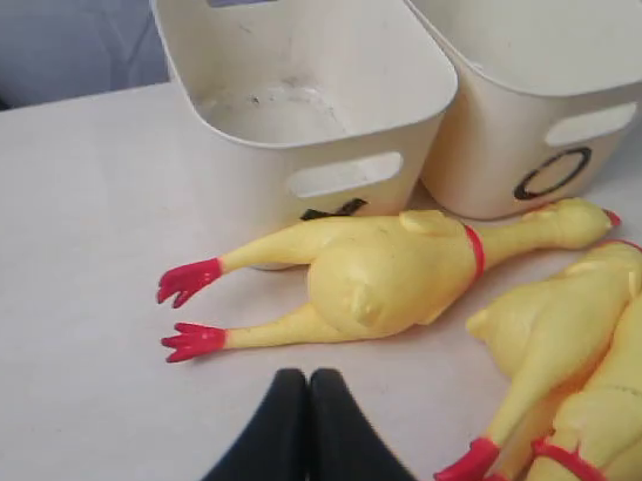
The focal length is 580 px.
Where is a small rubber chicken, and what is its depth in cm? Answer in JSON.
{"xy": [546, 331], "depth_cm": 36.3}
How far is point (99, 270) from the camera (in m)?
0.446
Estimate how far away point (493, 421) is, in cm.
34.0
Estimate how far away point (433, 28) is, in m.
0.422
